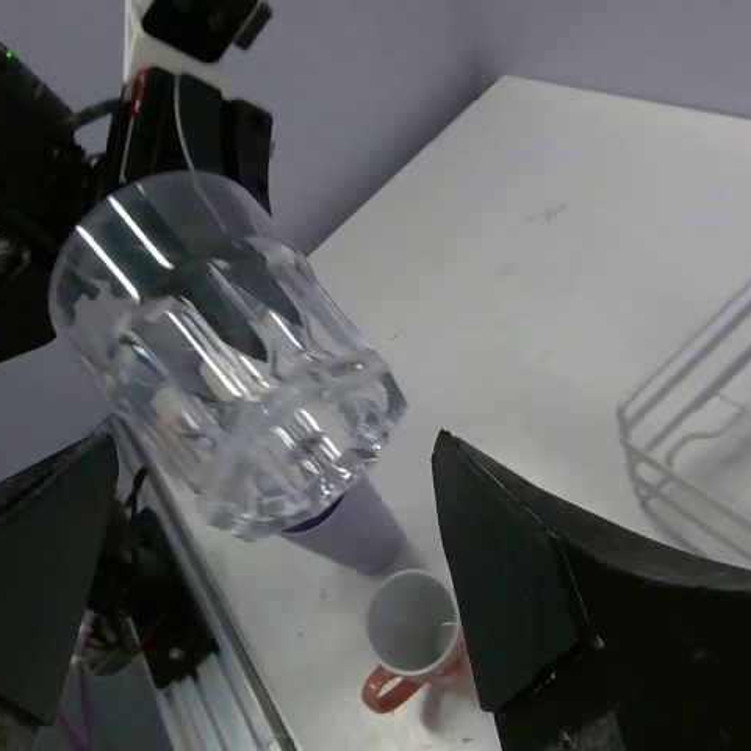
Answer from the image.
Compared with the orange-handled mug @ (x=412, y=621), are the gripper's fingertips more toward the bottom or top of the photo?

top

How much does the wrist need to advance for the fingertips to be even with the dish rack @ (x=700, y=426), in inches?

about 7.4 in

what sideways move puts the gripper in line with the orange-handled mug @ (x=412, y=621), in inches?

3.6 in to the right

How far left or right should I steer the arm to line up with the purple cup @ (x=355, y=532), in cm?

5.1 cm to the right

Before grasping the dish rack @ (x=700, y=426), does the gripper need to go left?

no

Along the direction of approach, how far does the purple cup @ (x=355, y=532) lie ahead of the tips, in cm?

about 12.6 cm

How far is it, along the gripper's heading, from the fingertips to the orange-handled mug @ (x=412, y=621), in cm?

about 6.6 cm

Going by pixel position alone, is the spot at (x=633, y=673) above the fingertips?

no

